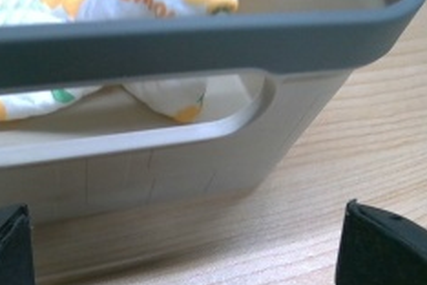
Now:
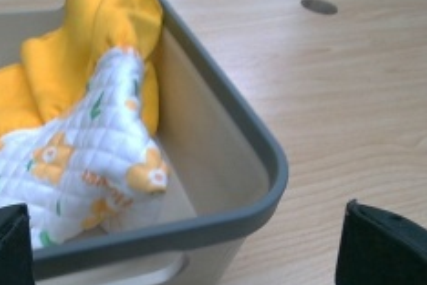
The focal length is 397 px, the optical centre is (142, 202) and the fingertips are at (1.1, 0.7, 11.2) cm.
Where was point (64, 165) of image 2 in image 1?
out of view
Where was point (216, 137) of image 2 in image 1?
out of view
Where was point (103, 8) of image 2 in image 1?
out of view
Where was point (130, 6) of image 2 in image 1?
out of view
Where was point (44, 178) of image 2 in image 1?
[58, 7]
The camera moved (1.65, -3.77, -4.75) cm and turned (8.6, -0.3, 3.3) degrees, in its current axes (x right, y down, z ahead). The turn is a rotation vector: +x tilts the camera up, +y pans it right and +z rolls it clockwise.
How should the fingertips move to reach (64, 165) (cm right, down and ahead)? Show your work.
In image 1: out of view, so can't triangulate
Estimated depth ≈ 21.1 cm
Right of the camera = (x − centre x) × depth / focal length = (64 − 142) × 21.1 / 397 = -4.1 cm
Down from the camera = (y − centre y) × depth / focal length = (165 − 202) × 21.1 / 397 = -2.0 cm
From the fingertips = (right, down, depth) − fingertips = (-4.1, -2.0, 21.1) − (1.1, 0.7, 11.2) = (-5.2, -2.7, 9.9) cm
Between the fingers? no
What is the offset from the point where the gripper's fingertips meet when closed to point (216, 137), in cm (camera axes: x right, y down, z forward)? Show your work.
In image 1: out of view, so can't triangulate
Estimated depth ≈ 22.1 cm
Right of the camera = (x − centre x) × depth / focal length = (216 − 142) × 22.1 / 397 = 4.1 cm
Down from the camera = (y − centre y) × depth / focal length = (137 − 202) × 22.1 / 397 = -3.6 cm
From the fingertips = (right, down, depth) − fingertips = (4.1, -3.6, 22.1) − (1.1, 0.7, 11.2) = (3.0, -4.3, 10.9) cm
Between the fingers? no
